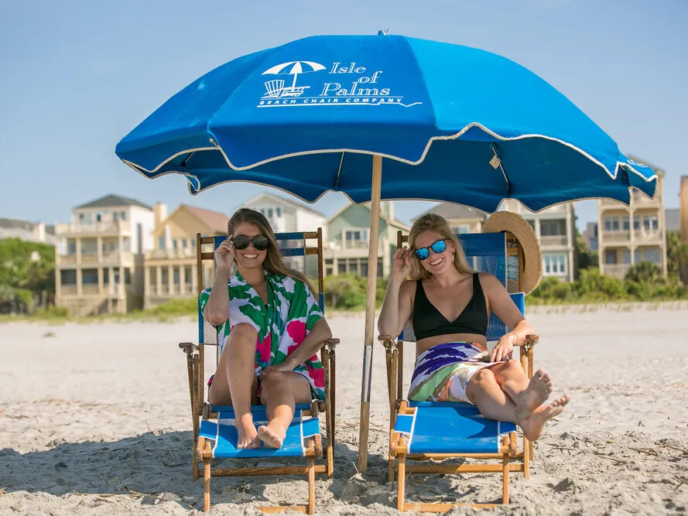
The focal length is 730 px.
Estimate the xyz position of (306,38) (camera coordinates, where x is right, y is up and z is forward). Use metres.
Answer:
(-0.18, 1.07, 3.55)

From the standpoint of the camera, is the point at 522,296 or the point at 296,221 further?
the point at 296,221

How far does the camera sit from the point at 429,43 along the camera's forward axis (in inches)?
139

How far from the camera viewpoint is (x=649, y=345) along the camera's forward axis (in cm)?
1186

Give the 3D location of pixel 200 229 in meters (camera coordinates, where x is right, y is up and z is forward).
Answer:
(-8.33, 1.66, 42.46)

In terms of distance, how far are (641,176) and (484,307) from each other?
115cm

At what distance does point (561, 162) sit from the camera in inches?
163

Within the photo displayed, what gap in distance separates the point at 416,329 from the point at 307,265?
3.04ft

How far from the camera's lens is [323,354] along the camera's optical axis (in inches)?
153

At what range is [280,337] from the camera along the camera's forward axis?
401 centimetres

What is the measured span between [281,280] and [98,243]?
4360 cm

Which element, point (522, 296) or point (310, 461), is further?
point (522, 296)

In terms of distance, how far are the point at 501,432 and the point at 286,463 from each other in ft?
4.81

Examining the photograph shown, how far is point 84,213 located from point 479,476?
156 ft

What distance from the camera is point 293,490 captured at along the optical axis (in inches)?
146

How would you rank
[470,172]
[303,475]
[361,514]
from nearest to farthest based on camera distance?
1. [361,514]
2. [303,475]
3. [470,172]

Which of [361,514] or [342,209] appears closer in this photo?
[361,514]

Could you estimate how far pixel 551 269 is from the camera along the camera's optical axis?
38139 mm

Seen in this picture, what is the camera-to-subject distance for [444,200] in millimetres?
5106

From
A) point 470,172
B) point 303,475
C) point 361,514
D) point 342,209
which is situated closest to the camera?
point 361,514

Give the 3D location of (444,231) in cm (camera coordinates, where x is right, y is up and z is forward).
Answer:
(57, 15, 416)

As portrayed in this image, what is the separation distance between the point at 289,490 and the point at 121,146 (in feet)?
6.16

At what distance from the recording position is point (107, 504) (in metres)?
3.57
